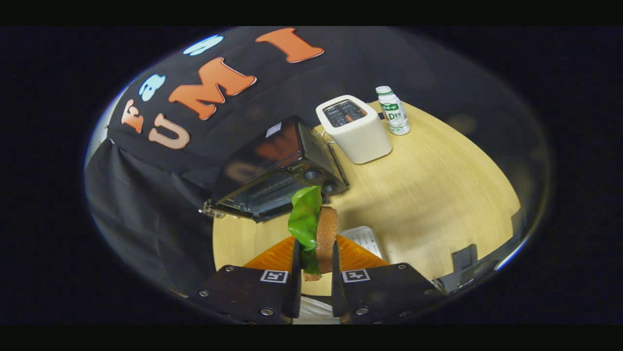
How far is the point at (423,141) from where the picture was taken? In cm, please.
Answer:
34
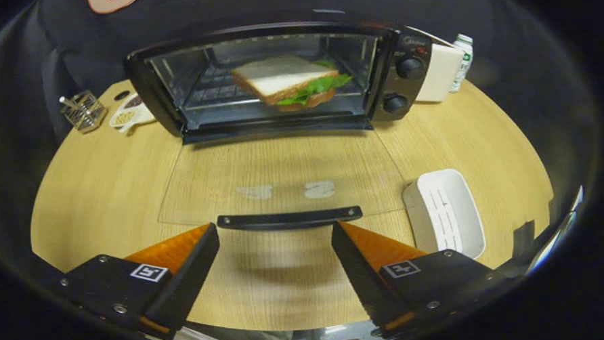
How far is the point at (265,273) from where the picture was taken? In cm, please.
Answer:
22
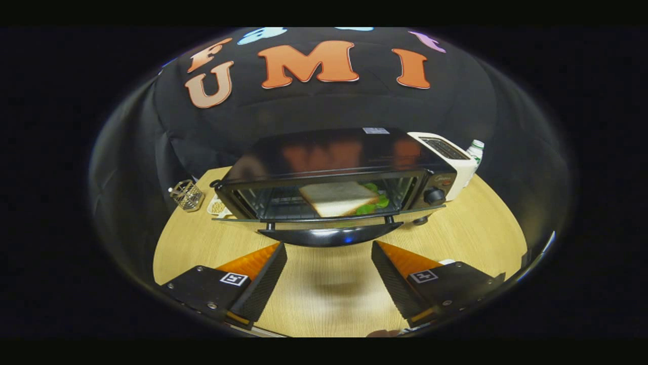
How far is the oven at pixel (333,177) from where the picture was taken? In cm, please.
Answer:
22
